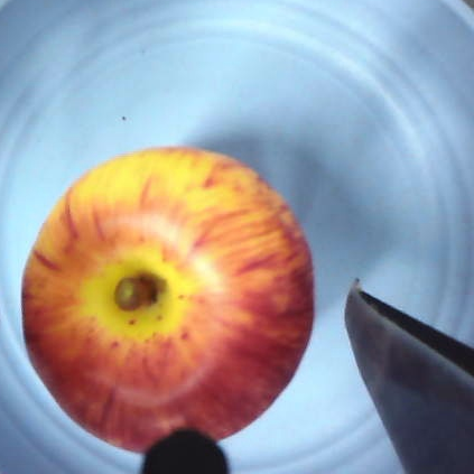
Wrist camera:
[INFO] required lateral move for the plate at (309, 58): right
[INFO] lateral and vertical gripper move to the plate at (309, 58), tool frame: 40 millimeters to the right / 58 millimeters up
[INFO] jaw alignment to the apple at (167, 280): 2 millimeters to the left / 18 millimeters up
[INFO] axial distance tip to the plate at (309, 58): 45 millimeters
